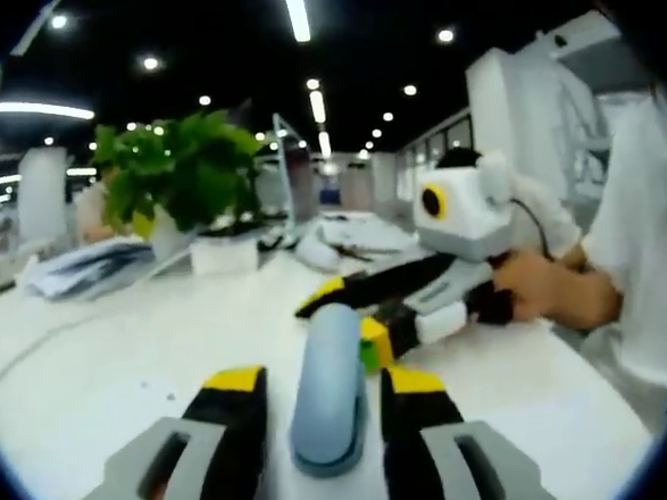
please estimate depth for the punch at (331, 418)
Approx. 6 cm.
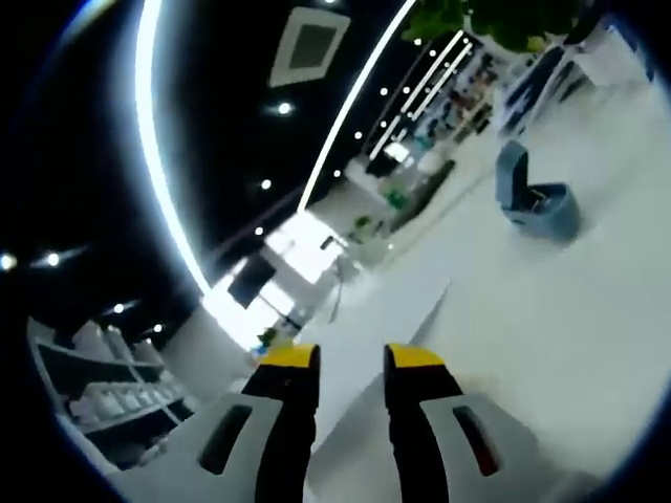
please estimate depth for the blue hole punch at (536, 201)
Approx. 10 cm.
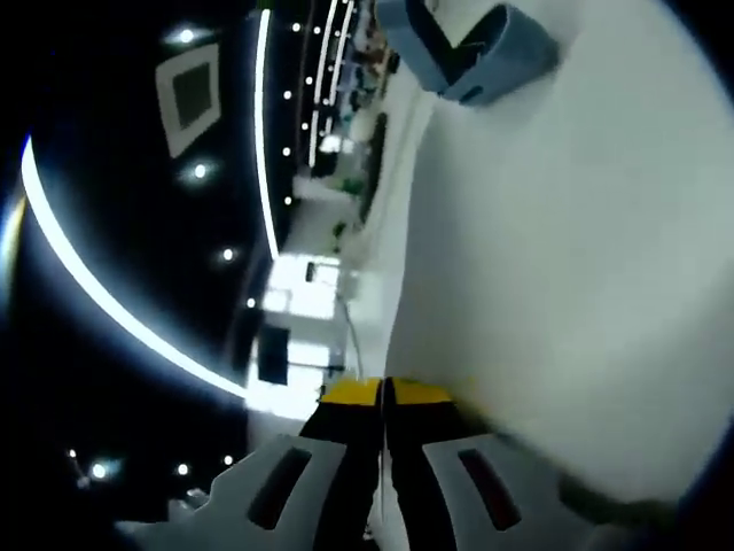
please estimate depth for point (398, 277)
Approx. 24 cm.
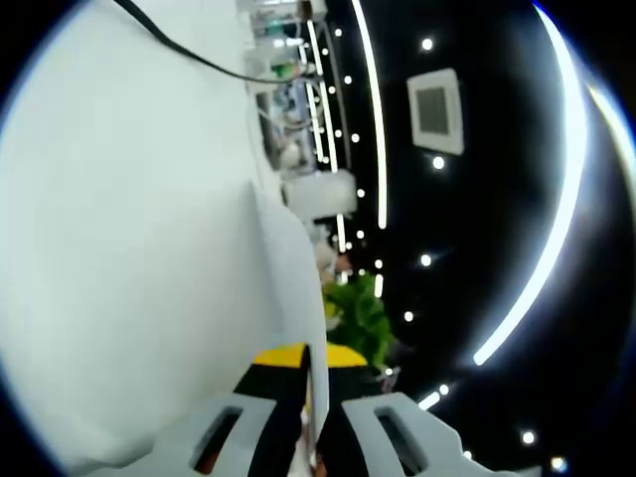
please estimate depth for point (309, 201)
Approx. 527 cm.
